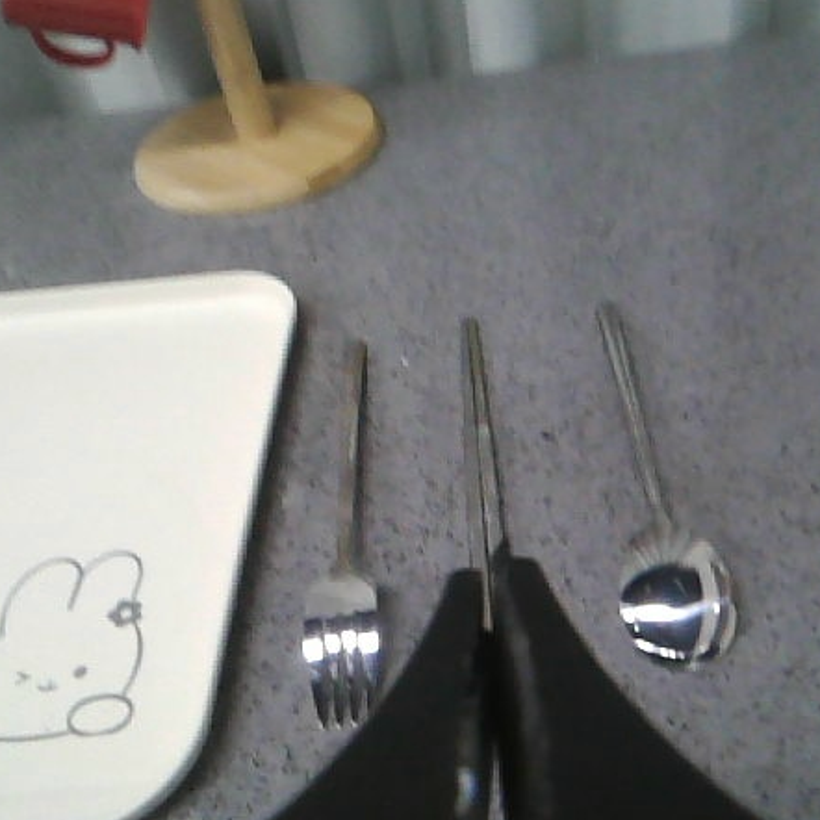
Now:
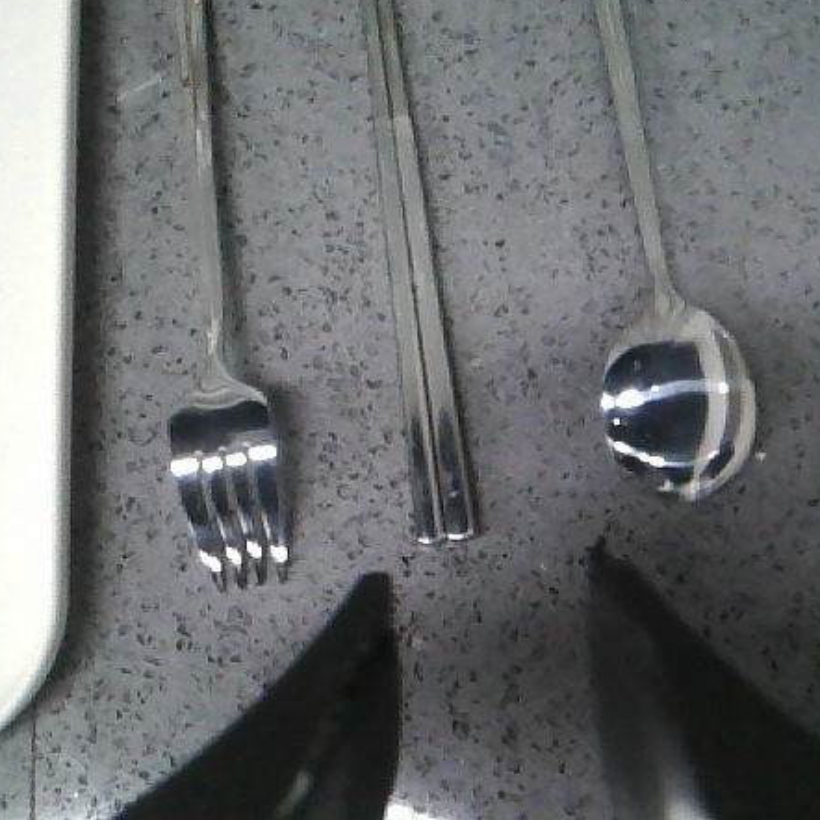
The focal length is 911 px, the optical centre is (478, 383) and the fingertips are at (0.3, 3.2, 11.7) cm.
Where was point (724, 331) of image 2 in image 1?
[711, 552]
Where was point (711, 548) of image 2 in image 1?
[708, 704]
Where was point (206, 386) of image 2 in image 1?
[331, 578]
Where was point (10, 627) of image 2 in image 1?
[164, 740]
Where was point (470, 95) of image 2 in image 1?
[529, 417]
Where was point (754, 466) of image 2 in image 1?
[739, 646]
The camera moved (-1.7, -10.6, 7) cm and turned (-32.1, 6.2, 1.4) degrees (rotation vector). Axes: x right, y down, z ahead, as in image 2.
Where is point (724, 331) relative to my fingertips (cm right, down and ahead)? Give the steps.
Match in image 1: (711, 552)
Lens distortion: small
Corrected for the turn = (711, 552) rotated by (32.1, -6.2, -1.4) degrees = (614, 19)
Disparity in y = 19 − 331 = -312 px
Pixels from centre = 19 − 383 = -364 px
Depth = (focal length × move down − pixels from centre × move ahead) ÷ disparity = (911 × (-10.6) − (-364) × 7) ÷ (-312) = (-9656.6 − (-2548)) ÷ (-312) = -7108.6 ÷ (-312) = 22.8 cm
Right of the camera = (x − centre x) × depth ÷ focal length = (724 − 478) × 22.8 ÷ 911 = 6.2 cm
Down from the camera = (y − centre y) × depth ÷ focal length = (331 − 383) × 22.8 ÷ 911 = -1.3 cm
From the fingertips = (right, down, depth) − fingertips = (6.2, -1.3, 22.8) − (0.3, 3.2, 11.7) = (5.9, -4.5, 11.1) cm
Between the fingers? no
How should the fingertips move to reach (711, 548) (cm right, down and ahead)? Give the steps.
Match in image 1: (708, 704)
Lens distortion: small
Corrected for the turn = (708, 704) rotated by (32.1, -6.2, -1.4) degrees = (599, 172)
Disparity in y = 172 − 548 = -376 px
Pixels from centre = 172 − 383 = -211 px
Depth = (focal length × move down − pixels from centre × move ahead) ÷ disparity = (911 × (-10.6) − (-211) × 7) ÷ (-376) = (-9656.6 − (-1477)) ÷ (-376) = -8179.6 ÷ (-376) = 21.8 cm
Right of the camera = (x − centre x) × depth ÷ focal length = (711 − 478) × 21.8 ÷ 911 = 5.6 cm
Down from the camera = (y − centre y) × depth ÷ focal length = (548 − 383) × 21.8 ÷ 911 = 3.9 cm
From the fingertips = (right, down, depth) − fingertips = (5.6, 3.9, 21.8) − (0.3, 3.2, 11.7) = (5.3, 0.7, 10.1) cm
Between the fingers? no
